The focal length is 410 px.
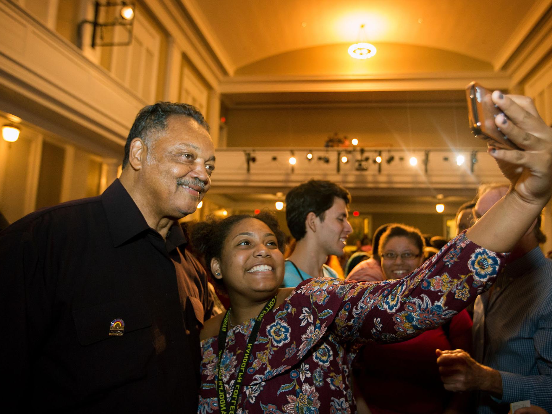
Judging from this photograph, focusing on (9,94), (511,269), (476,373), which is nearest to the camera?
(476,373)

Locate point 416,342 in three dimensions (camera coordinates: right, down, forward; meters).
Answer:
(0.70, 0.68, 2.03)

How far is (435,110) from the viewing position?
46.0 ft

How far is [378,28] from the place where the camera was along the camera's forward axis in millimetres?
12432

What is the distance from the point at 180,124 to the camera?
1374 mm

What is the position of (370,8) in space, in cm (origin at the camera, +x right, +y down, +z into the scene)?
(263, -555, 1139)

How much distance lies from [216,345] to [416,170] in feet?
31.4

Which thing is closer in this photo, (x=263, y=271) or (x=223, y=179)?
(x=263, y=271)

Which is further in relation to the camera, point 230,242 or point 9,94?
point 9,94

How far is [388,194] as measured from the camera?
11.0 metres

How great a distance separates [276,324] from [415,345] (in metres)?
0.97

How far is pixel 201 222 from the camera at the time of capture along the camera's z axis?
198 cm

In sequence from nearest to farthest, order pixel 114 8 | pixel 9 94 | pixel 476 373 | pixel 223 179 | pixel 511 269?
pixel 476 373 → pixel 511 269 → pixel 9 94 → pixel 114 8 → pixel 223 179

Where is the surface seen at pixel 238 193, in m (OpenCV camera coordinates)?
(-1.18, -0.43, 12.91)

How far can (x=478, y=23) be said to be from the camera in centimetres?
1150

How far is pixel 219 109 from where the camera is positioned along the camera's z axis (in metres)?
13.6

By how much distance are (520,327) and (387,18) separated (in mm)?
12168

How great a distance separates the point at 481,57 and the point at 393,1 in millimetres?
3652

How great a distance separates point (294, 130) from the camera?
47.6 ft

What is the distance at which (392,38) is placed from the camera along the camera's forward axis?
1298cm

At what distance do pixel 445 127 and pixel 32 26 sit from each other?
40.9 ft

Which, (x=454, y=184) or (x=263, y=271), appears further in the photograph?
(x=454, y=184)

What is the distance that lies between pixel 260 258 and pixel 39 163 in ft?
22.9
